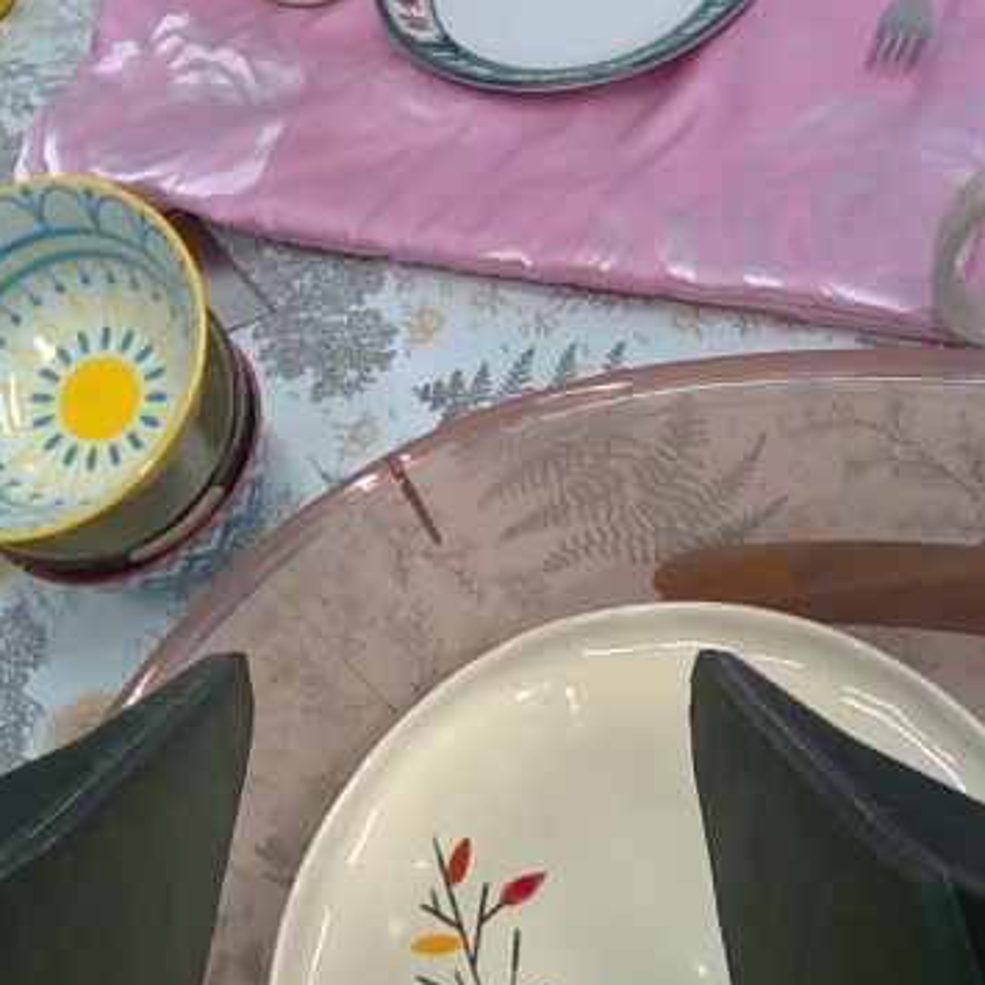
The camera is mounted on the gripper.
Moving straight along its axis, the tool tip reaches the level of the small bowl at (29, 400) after 0.200 metres.
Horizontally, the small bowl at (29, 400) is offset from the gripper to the left.
